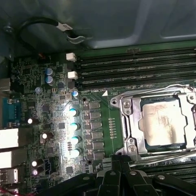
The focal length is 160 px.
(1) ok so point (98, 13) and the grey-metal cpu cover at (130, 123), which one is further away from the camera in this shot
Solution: grey-metal cpu cover at (130, 123)
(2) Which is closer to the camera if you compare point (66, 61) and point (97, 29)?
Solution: point (97, 29)
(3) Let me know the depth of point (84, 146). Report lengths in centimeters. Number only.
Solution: 17.1
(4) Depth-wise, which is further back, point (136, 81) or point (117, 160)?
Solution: point (136, 81)
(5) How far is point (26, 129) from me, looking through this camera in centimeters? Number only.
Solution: 16.5
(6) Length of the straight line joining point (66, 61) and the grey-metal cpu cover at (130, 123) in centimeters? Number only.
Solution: 9.9
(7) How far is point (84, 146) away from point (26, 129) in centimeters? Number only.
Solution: 6.0
